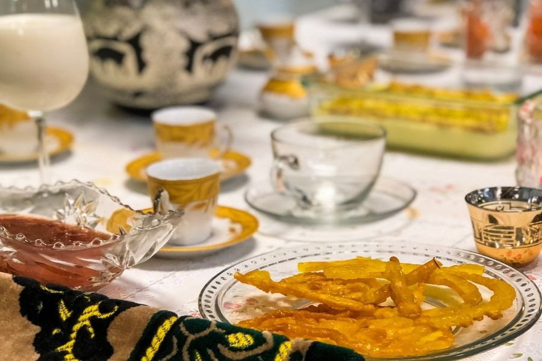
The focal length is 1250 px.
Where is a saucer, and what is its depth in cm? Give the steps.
Position in the image: (362, 213)
Opposite edges: (247, 202), (413, 200)
Size in the image = √((413 - 247)² + (202 - 200)²) = 166 px
Physical size ≈ 13.9 cm
Depth = focal length × physical size / size in the image = 1250 × 13.9 / 166 = 104.7 cm
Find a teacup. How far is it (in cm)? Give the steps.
Position in the image: (327, 162)
Opposite edges: (271, 170), (383, 154)
Size in the image = √((383 - 271)² + (170 - 154)²) = 113 px
Physical size ≈ 9.3 cm
Depth = focal length × physical size / size in the image = 1250 × 9.3 / 113 = 102.9 cm
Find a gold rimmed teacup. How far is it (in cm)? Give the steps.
Position in the image: (186, 195)
Opposite edges: (176, 159), (200, 242)
Size in the image = √((200 - 176)² + (242 - 159)²) = 86 px
Physical size ≈ 6.6 cm
Depth = focal length × physical size / size in the image = 1250 × 6.6 / 86 = 95.9 cm
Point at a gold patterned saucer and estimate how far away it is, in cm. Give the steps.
Position in the image: (227, 161)
Opposite edges: (126, 167), (250, 163)
Size in the image = √((250 - 126)² + (167 - 163)²) = 124 px
Physical size ≈ 11.5 cm
Depth = focal length × physical size / size in the image = 1250 × 11.5 / 124 = 115.9 cm
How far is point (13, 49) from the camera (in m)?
1.01
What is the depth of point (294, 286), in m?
0.83
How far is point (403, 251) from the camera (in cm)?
90.2
